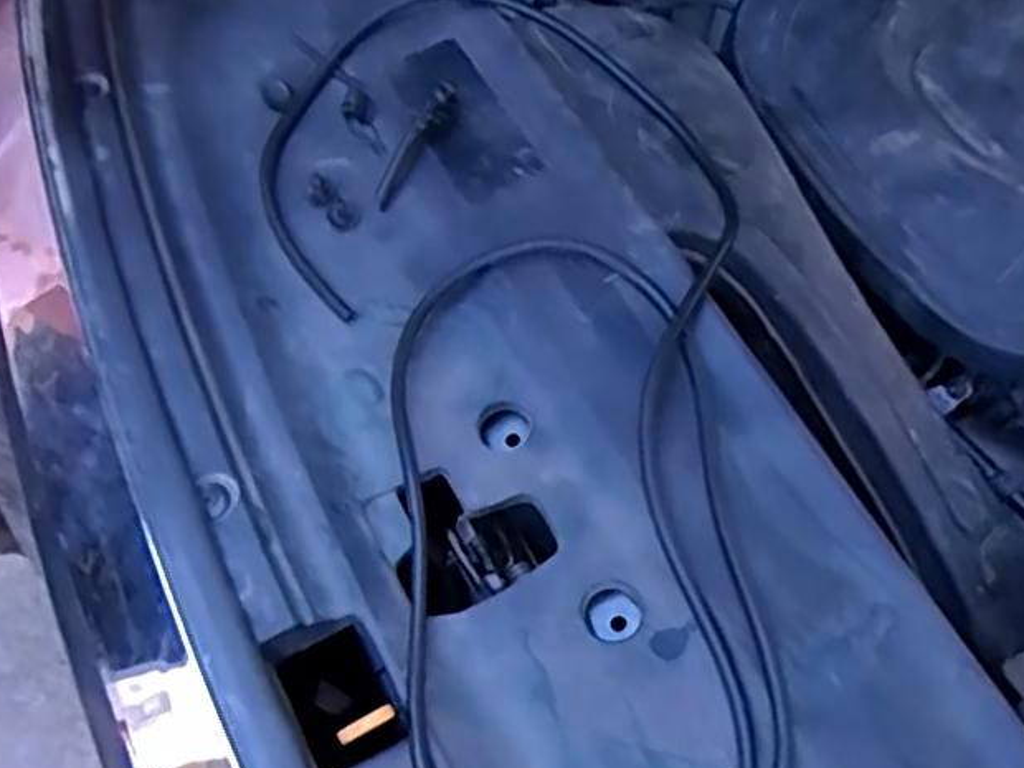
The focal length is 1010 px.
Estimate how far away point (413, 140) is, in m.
0.529
